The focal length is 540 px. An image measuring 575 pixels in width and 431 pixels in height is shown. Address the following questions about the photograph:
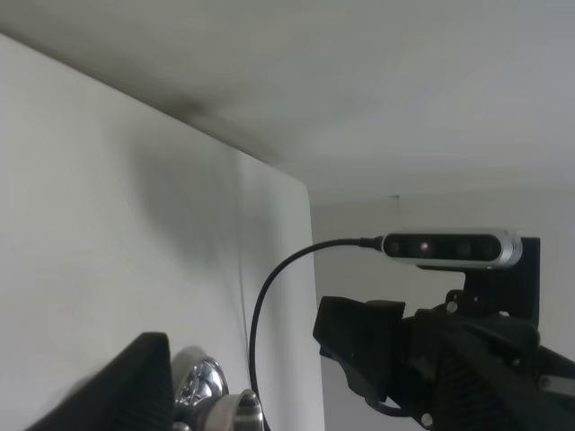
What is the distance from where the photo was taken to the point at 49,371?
0.665 ft

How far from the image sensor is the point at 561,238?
0.783 metres

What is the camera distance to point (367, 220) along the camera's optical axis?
0.864 meters

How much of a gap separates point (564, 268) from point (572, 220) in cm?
6.8

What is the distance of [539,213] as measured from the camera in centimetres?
79.3

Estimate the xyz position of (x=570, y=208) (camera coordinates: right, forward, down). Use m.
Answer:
(0.404, 0.782, -0.004)

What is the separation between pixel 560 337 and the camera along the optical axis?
774 mm

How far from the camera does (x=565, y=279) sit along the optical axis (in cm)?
77.8

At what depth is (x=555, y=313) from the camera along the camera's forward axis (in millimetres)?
778

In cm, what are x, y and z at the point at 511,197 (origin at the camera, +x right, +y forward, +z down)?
(33.0, 80.4, -2.1)

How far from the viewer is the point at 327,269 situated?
0.882m

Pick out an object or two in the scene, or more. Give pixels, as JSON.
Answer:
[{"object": "shiny cup", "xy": [206, 382]}]
